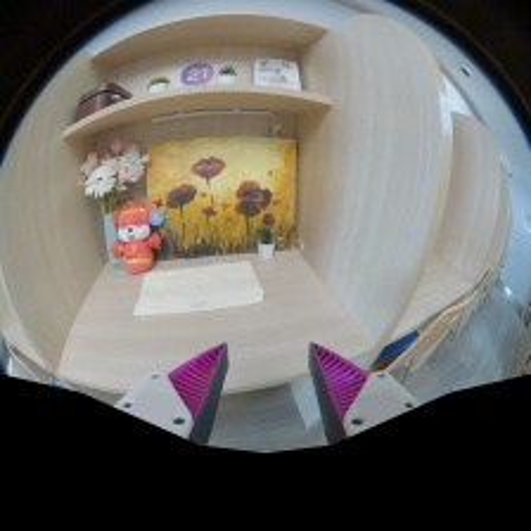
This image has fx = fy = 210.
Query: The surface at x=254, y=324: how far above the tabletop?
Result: 0.0 inches.
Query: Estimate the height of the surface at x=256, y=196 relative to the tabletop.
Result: 7.6 inches.
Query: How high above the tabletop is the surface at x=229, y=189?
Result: 8.5 inches.
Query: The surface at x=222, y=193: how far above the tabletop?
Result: 8.0 inches.
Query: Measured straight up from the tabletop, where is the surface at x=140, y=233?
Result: 5.2 inches.
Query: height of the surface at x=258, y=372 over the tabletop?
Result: 0.0 inches.
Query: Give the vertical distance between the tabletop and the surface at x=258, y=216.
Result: 4.9 inches.
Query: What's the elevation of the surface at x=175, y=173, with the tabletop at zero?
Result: 11.1 inches.
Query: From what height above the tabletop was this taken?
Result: 13.8 inches.
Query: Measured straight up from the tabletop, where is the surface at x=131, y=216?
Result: 7.1 inches.
